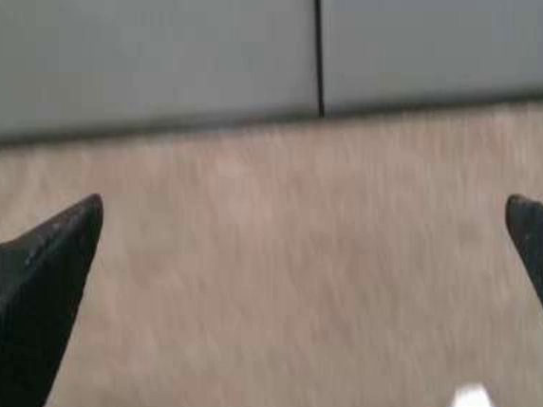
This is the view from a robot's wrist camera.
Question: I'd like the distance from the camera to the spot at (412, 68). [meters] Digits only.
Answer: 0.56

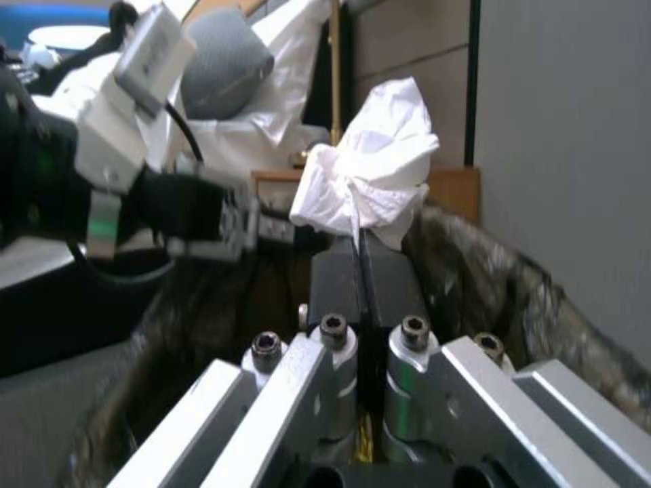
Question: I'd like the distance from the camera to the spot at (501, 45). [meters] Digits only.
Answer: 0.59

